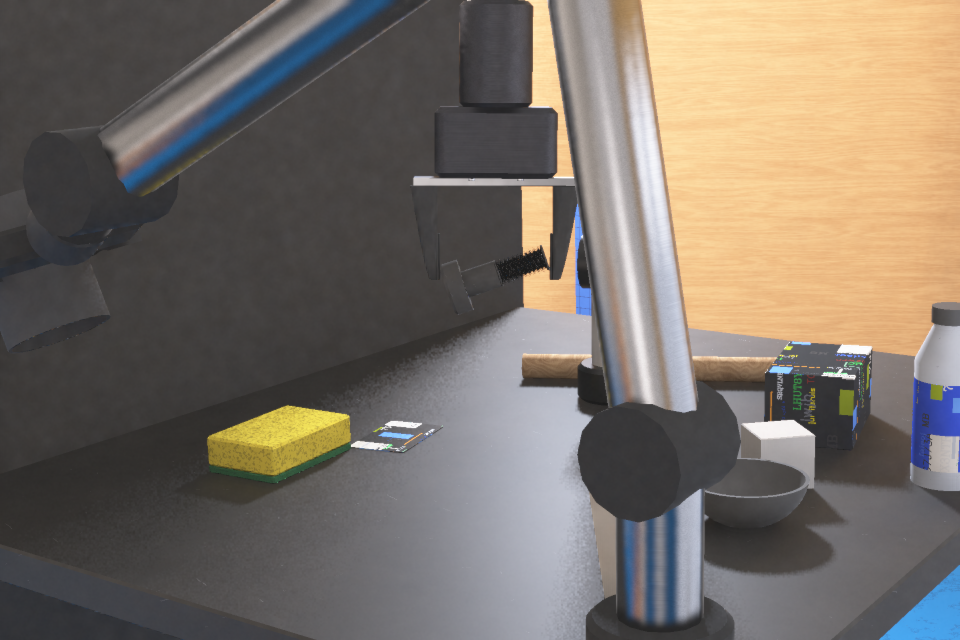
Q: What's the camera's distance to the box at 821,391? Give it in cm. Answer in JSON.
A: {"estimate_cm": 131.7}
Q: Find the real distance, not the image one, between the spot at pixel 665,615 and the spot at pixel 90,135. Give it in cm. Answer in JSON.
A: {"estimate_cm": 45.7}
Q: Give an estimate of the distance between the sponge at 279,444 and the bolt at 487,277. Give it in cm. Answer in JSON.
A: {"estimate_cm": 28.0}
Q: The card at 396,436 is further than the bolt at 487,277 by how much? Give it in cm. Answer in JSON.
A: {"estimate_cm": 29.7}
